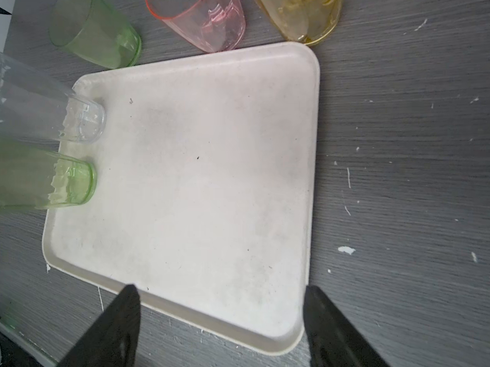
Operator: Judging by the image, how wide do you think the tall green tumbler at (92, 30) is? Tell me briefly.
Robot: roughly 2.8 inches
